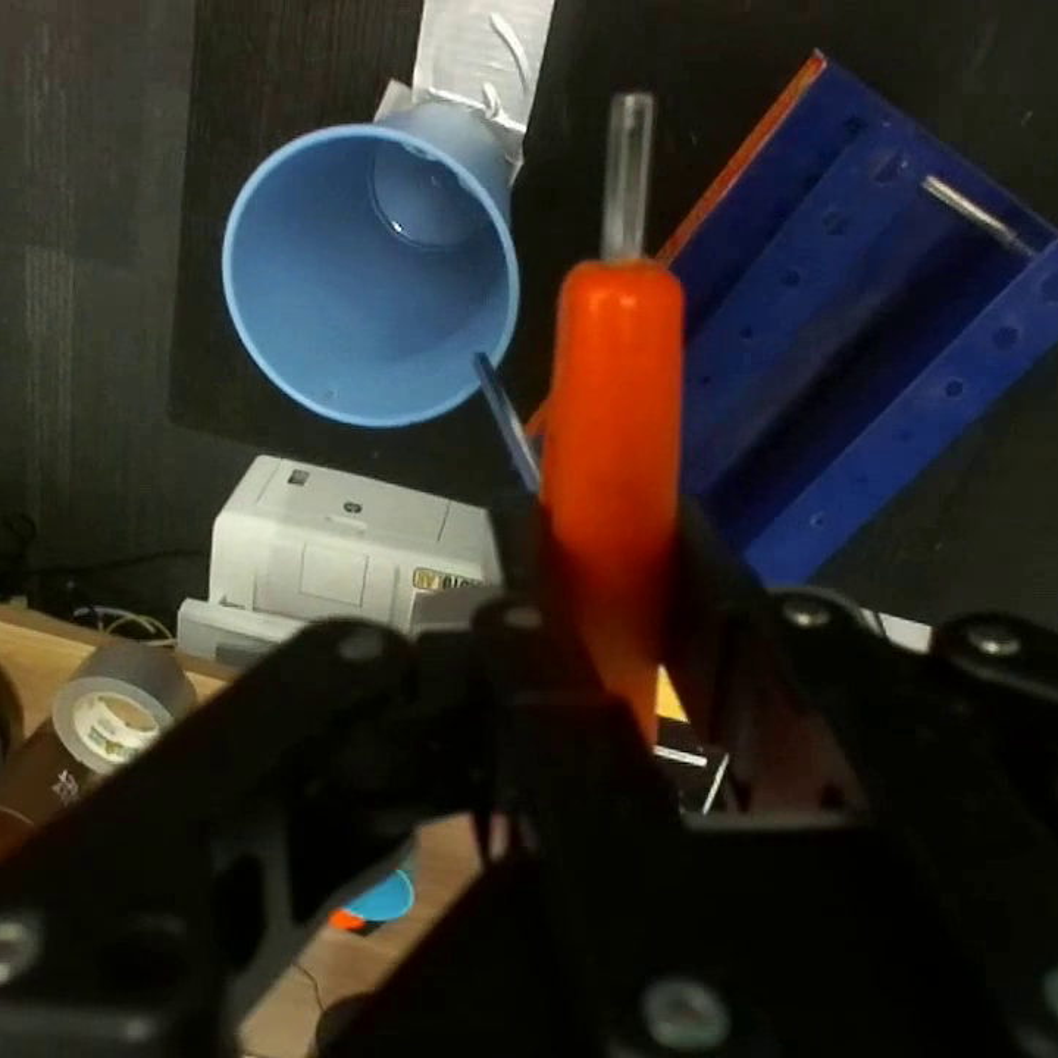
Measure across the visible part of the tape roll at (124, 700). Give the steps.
Real span ≈ 12.5 cm
Opposite edges: (64, 746), (172, 655)
Span in the image = √((172 − 64)² + (746 − 655)²) = 141 px
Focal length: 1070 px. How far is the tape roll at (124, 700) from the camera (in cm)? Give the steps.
Depth = focal length × real span ÷ span in the image = 1070 × 12.5 ÷ 141 = 94.9 cm
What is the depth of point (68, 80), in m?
1.398
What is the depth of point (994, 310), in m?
0.347
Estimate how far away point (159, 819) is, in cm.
9.8
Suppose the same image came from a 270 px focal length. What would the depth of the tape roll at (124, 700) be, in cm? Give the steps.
Depth = focal length × real span ÷ span in the image = 270 × 12.5 ÷ 141 = 23.9 cm
